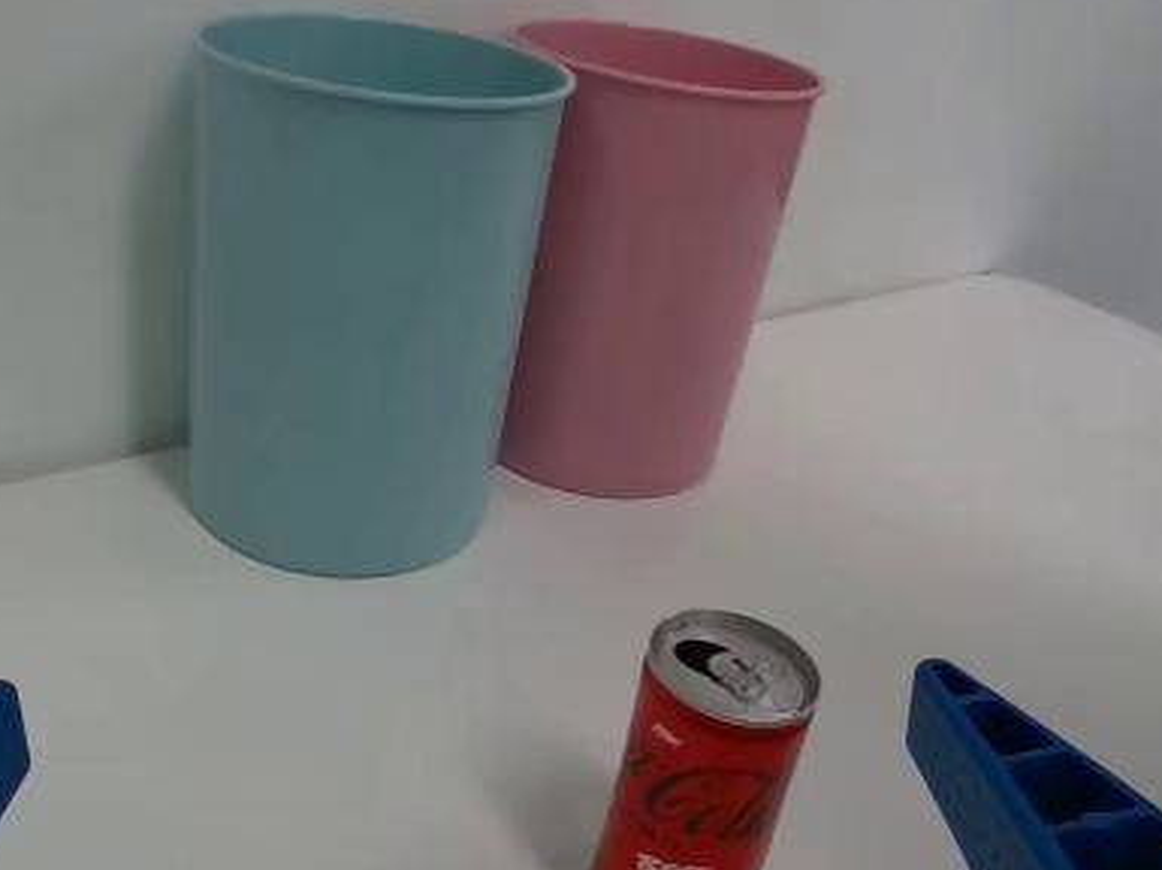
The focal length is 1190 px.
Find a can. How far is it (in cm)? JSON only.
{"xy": [704, 829], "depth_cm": 35.1}
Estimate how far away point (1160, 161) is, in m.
1.160
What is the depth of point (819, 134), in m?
0.833
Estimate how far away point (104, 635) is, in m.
0.483
